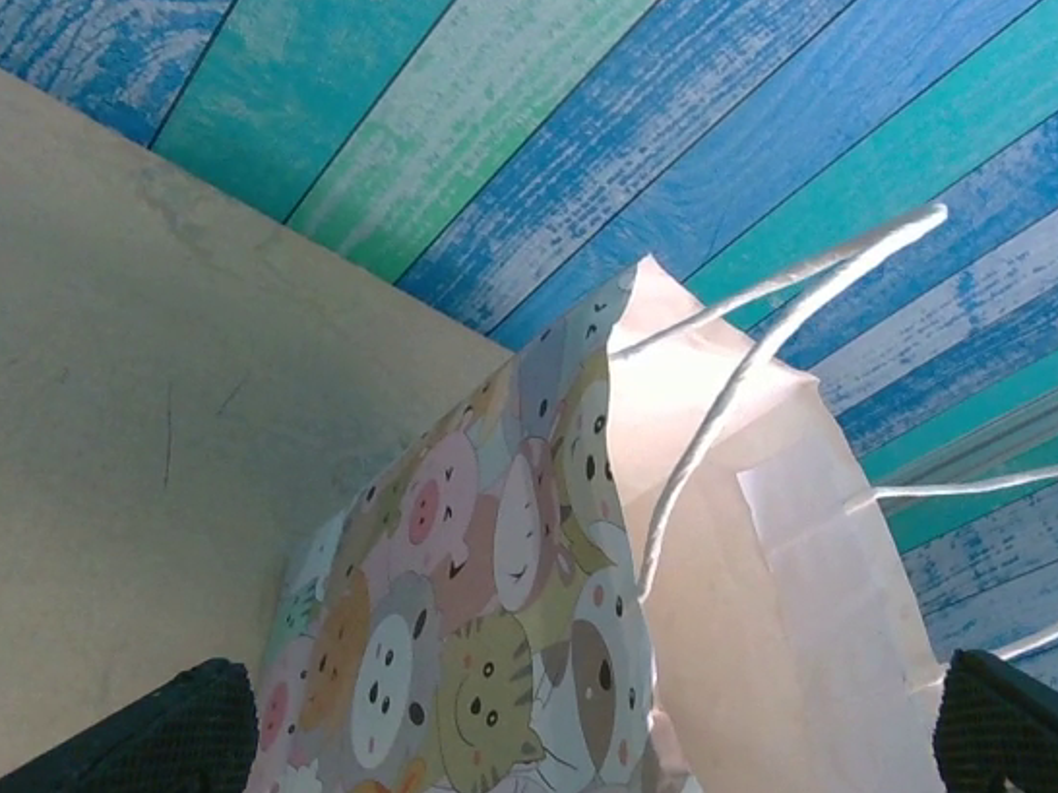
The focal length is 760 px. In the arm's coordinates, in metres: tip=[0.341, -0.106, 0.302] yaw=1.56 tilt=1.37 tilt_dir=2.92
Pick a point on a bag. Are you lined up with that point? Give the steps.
Bag: at (551, 609)
Spot straight below the gripper: below the image
Error right in the image: about 0.053 m
Error up in the image: about 0.071 m
Image right, in the arm's axes = (cos(yaw), sin(yaw)) = (cos(1.56), sin(1.56)) = (0.011, 1.000)
Image up, in the arm's axes = (-sin(yaw), cos(yaw)) = (-1.000, 0.011)
Move = error right * image right + error up * image up = 0.053 * (0.011, 1.000) + 0.071 * (-1.000, 0.011) = (-0.070, 0.054) m
Target = tip + move = (0.341, -0.106) + (-0.070, 0.054) = (0.271, -0.052) m
Length of the move = sqrt((-0.070)^2 + 0.054^2) = 0.088 m
Lined up (within 0.02 m)? 0.088 >= 0.02, so no
